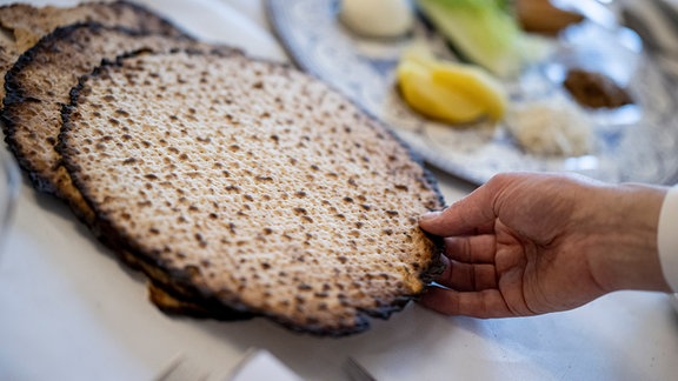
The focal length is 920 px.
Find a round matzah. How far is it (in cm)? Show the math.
Position in the image: (253, 187)
Edges: (73, 102), (426, 268)
Apparent size = sqrt((426 - 73)^2 + (268 - 102)^2) = 390 px
Actual size: about 21.6 cm
Distance = focal length * actual size / apparent size = 920 * 21.6 / 390 = 51.0 cm
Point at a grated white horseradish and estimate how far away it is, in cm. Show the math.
Position in the image: (551, 127)
Edges: (506, 118), (593, 136)
Apparent size = sqrt((593 - 506)^2 + (136 - 118)^2) = 89 px
Actual size: about 7.0 cm
Distance = focal length * actual size / apparent size = 920 * 7.0 / 89 = 72.4 cm
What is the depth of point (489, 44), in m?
0.796
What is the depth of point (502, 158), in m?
0.696
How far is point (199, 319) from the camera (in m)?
0.481
